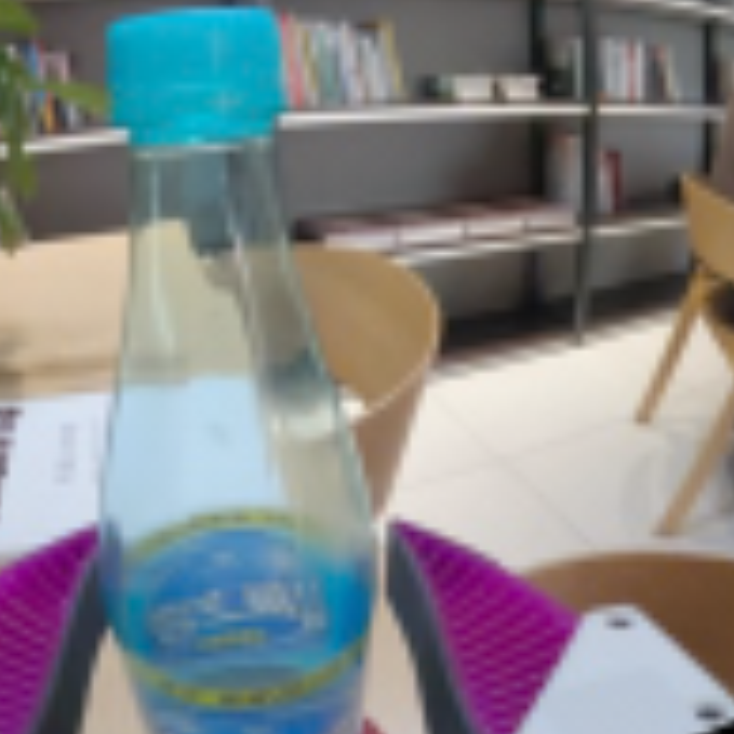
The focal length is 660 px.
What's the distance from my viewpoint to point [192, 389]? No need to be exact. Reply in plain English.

The estimated depth of point [192, 389] from the camera is 11 cm.

